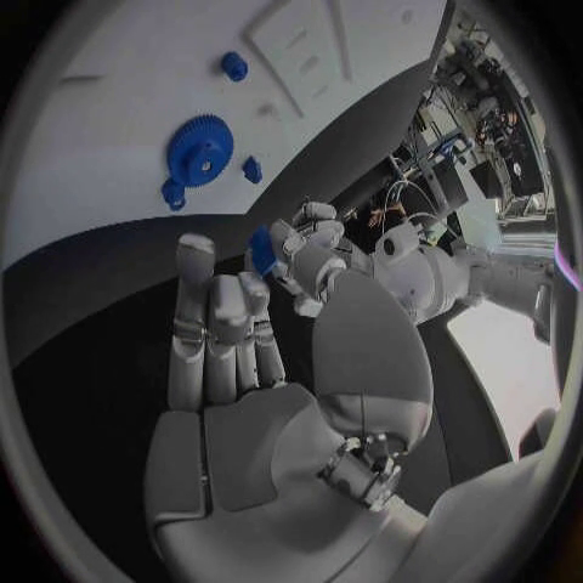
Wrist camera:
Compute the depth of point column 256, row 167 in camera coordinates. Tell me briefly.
The estimated depth of point column 256, row 167 from the camera is 16.5 cm.
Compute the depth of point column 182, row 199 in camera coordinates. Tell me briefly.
The estimated depth of point column 182, row 199 from the camera is 12.8 cm.
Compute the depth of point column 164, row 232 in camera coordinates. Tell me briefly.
The estimated depth of point column 164, row 232 from the camera is 18.1 cm.
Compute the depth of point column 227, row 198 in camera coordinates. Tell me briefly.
The estimated depth of point column 227, row 198 from the camera is 21.2 cm.
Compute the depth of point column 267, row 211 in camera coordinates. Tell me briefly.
The estimated depth of point column 267, row 211 from the camera is 36.4 cm.
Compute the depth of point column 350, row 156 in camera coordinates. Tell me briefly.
The estimated depth of point column 350, row 156 from the camera is 32.2 cm.
